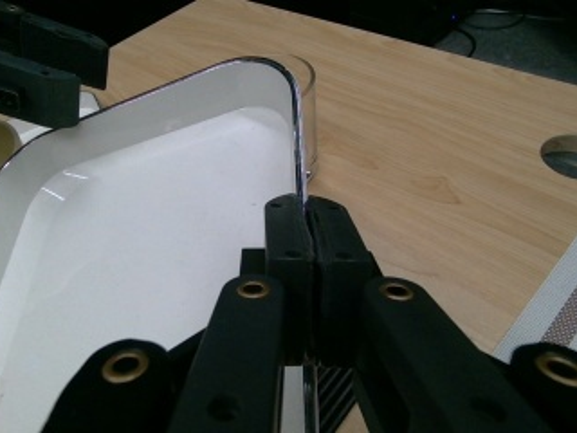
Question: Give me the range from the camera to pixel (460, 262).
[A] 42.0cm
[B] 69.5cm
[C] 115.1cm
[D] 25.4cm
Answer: D

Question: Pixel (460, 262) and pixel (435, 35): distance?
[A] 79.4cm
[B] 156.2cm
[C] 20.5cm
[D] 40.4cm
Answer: B

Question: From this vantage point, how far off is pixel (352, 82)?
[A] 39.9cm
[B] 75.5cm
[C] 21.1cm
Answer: A

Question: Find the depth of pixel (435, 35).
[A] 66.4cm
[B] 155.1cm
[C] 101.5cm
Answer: B

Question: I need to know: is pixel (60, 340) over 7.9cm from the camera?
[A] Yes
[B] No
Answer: A

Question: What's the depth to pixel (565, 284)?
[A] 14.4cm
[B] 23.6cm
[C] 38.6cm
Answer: B

